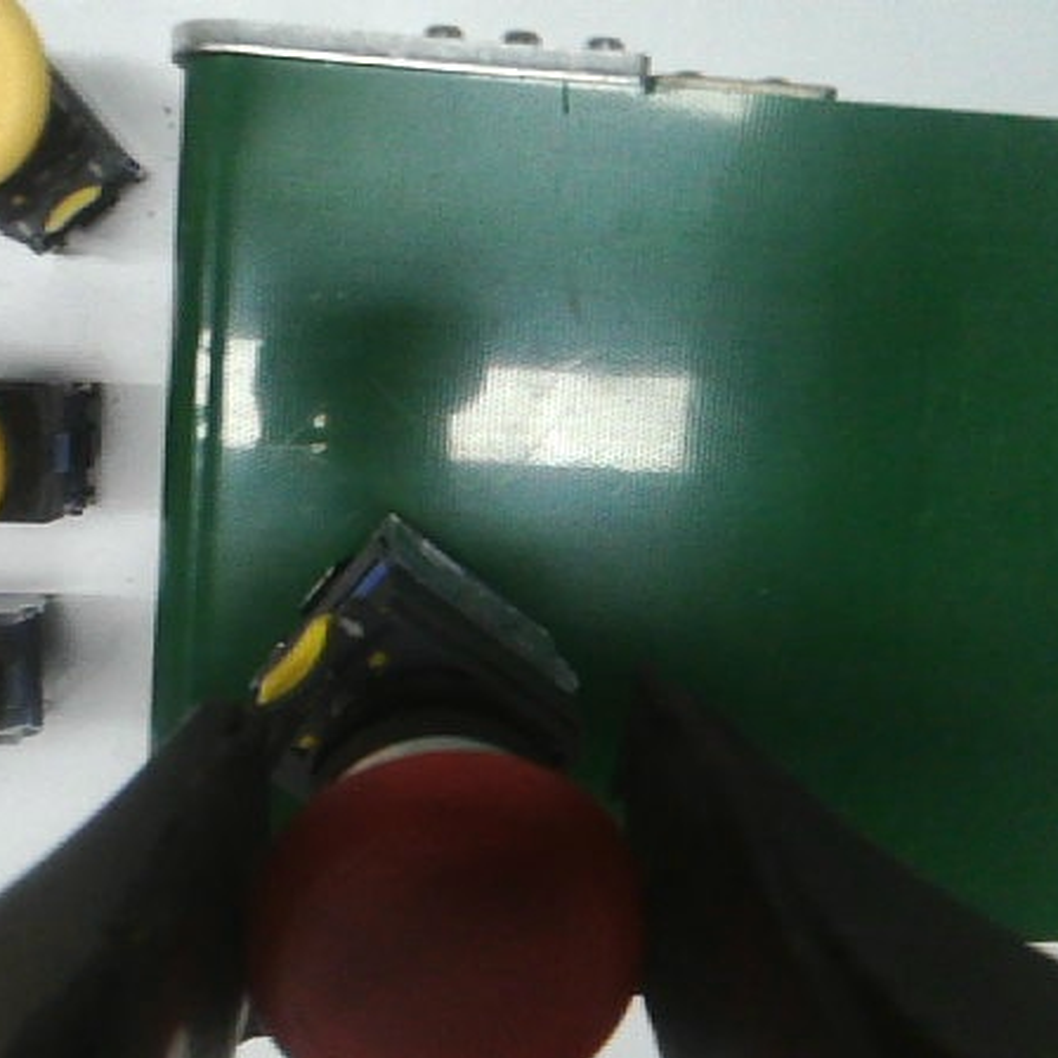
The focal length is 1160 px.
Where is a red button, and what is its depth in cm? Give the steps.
Pixel: (447, 957)
Edges: (251, 935), (641, 935)
Size in pixels = 641 - 251 = 390 px
True size ≈ 3.7 cm
Distance from the camera = focal length * true size / size in pixels = 1160 * 3.7 / 390 = 11.0 cm
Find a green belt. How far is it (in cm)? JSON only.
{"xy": [676, 426], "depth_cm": 20.4}
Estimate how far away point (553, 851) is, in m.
0.11
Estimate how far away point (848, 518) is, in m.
0.21
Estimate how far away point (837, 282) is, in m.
0.20
